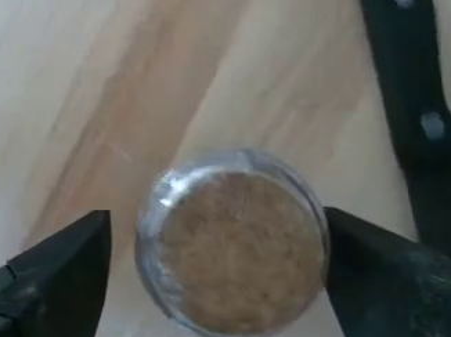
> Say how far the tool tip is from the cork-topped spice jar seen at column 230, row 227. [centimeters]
It measures 2.5 centimeters.
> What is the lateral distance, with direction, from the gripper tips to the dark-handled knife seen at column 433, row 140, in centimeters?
Should be 6.5 centimeters to the right.
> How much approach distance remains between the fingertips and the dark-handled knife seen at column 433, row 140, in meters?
0.023 meters or so.
